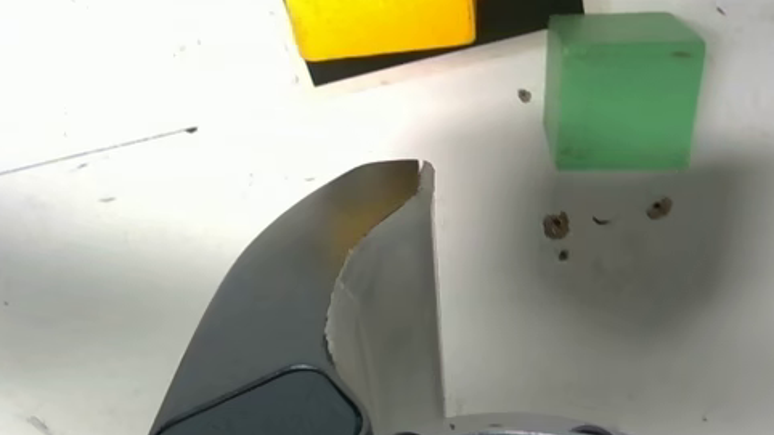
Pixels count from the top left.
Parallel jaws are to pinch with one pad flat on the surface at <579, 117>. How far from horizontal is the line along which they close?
88 deg
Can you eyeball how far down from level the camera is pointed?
59 deg
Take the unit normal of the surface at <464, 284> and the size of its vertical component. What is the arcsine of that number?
90 deg
